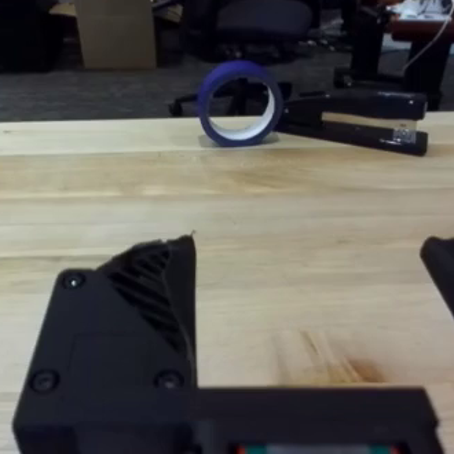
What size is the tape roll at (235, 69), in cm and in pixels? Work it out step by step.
True span ~ 9.5 cm
Edge pixels: (240, 61), (240, 145)
Apparent span = 145 - 61 = 84 px
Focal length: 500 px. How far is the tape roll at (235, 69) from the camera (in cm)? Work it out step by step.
Distance = focal length * true span / apparent span = 500 * 9.5 / 84 = 56.5 cm
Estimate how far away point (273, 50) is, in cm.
217.3
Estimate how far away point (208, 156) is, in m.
0.58
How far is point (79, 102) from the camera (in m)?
2.77
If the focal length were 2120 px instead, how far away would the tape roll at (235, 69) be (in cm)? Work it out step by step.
Distance = focal length * true span / apparent span = 2120 * 9.5 / 84 = 239.8 cm
